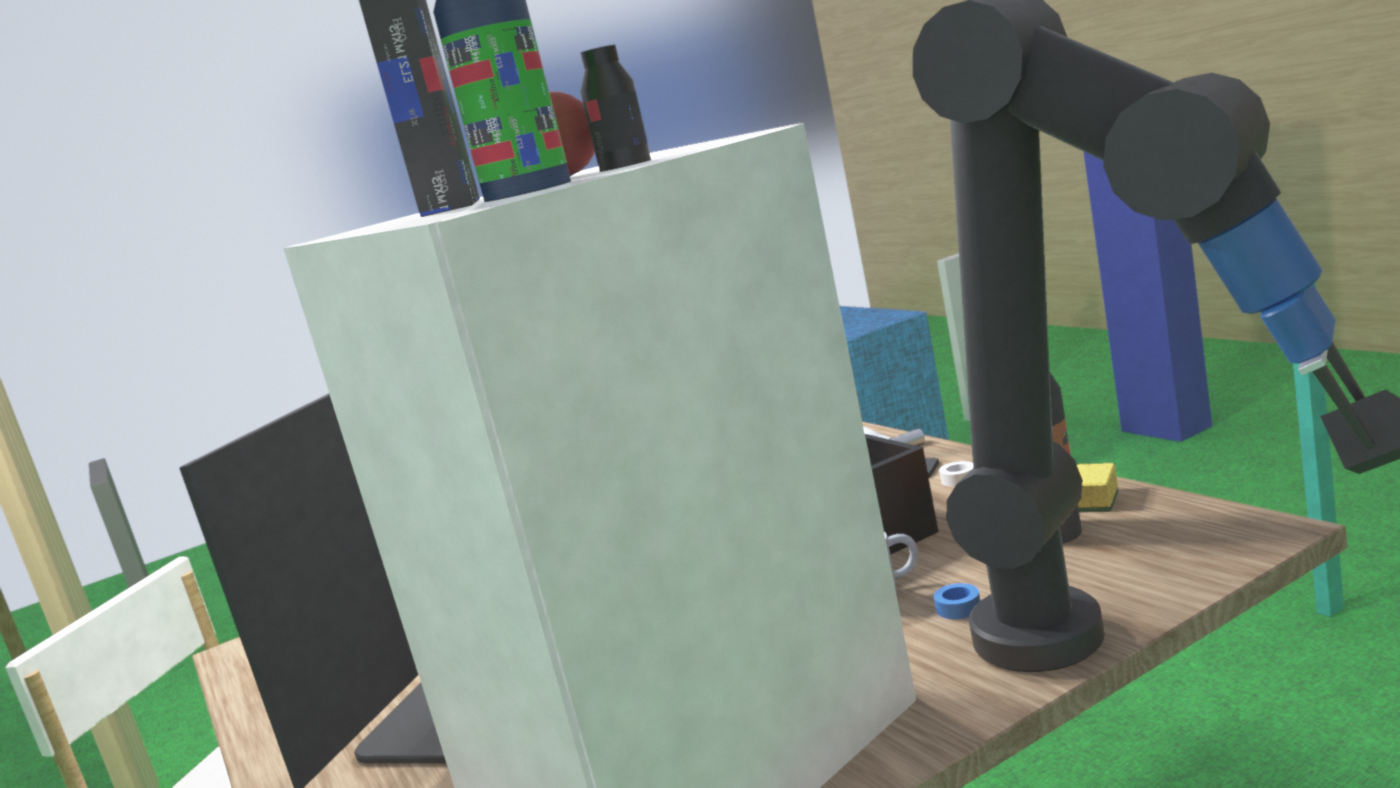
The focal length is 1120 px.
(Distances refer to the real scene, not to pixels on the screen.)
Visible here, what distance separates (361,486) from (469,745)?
0.774 feet

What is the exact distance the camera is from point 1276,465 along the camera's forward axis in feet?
11.639

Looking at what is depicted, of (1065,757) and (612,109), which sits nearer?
(612,109)

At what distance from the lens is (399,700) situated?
1.353m

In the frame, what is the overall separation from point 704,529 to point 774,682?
6.43 inches

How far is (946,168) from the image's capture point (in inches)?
242.11

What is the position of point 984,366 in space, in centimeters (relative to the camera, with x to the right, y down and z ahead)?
(26.7, -2.6, 104.9)

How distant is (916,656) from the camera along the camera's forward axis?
1182mm

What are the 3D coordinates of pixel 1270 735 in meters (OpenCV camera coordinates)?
(1.172, 0.702, 2.296)

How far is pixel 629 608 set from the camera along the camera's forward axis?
83.9cm

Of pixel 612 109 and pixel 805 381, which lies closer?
pixel 612 109

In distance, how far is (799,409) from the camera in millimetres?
969

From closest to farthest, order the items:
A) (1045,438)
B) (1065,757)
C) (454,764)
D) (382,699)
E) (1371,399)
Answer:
(1371,399) < (454,764) < (1045,438) < (382,699) < (1065,757)

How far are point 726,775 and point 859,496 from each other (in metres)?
0.277

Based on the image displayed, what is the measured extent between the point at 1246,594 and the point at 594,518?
2.473 feet

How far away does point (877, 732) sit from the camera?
3.473 ft

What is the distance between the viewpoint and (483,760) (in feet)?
3.048
